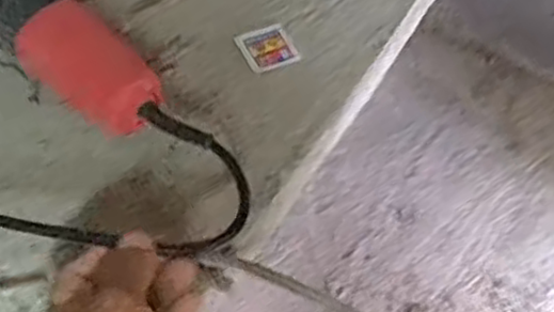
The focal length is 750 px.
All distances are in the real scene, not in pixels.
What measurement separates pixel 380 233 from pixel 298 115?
1012 mm

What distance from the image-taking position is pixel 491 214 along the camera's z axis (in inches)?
66.63

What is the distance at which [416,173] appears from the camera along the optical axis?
173.3cm

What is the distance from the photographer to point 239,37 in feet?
2.199

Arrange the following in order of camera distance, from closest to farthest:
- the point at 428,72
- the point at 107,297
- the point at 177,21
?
the point at 107,297, the point at 177,21, the point at 428,72

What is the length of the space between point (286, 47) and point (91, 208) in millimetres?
226

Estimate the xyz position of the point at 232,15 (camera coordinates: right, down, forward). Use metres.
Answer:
(-0.041, -0.128, 0.689)

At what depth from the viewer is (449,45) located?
81.77 inches

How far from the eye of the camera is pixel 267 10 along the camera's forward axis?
2.278 feet

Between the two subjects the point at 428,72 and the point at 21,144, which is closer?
the point at 21,144

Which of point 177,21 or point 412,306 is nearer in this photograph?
point 177,21

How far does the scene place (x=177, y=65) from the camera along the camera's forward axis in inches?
25.43

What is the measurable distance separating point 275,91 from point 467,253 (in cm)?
110.2

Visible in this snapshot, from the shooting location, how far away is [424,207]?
1668mm

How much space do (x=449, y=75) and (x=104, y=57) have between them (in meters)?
1.503

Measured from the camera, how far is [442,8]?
2.072 m

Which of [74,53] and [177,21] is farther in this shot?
[177,21]

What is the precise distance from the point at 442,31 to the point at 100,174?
5.422ft

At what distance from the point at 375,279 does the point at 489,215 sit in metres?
0.310

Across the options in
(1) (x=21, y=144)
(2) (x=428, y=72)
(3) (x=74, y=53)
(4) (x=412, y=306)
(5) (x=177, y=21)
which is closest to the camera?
(3) (x=74, y=53)

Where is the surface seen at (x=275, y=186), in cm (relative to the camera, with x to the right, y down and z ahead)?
(-0.1, 2.5, 60.7)

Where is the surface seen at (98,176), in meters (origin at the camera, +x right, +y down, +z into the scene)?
(-0.140, 0.016, 0.589)

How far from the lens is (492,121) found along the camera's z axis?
6.093 ft
